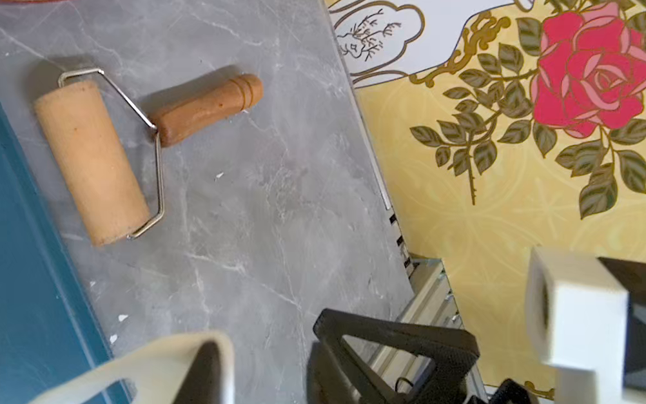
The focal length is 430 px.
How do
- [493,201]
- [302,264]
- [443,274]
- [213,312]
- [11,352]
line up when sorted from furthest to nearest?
[443,274], [493,201], [302,264], [213,312], [11,352]

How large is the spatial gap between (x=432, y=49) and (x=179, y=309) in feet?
1.37

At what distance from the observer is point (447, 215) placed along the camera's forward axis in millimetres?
635

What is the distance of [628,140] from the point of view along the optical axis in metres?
0.49

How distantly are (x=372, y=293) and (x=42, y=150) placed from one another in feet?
1.26

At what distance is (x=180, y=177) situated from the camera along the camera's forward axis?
1.104ft

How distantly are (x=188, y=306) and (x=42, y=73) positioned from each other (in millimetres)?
191

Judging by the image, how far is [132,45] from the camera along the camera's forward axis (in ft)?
1.01

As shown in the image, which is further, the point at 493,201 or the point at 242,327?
the point at 493,201

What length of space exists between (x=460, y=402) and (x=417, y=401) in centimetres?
2.0

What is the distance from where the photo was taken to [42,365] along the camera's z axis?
24.8 centimetres

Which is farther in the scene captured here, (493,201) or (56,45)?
(493,201)

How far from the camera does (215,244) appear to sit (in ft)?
1.18

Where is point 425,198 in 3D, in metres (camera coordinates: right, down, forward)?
(0.137, -0.010, 0.640)

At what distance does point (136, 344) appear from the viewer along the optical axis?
0.30 metres

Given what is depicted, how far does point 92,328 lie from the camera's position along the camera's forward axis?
0.27m

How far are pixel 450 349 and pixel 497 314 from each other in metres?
0.45

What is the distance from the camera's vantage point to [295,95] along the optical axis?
0.46 metres

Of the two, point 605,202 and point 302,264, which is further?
point 605,202

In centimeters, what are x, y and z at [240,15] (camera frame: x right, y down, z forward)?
(-8.4, -17.6, 40.4)

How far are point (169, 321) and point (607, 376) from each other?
26.1 centimetres

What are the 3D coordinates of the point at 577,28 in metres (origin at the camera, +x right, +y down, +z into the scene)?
(0.260, -0.172, 0.468)

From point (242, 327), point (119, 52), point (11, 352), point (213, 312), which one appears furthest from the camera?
point (242, 327)
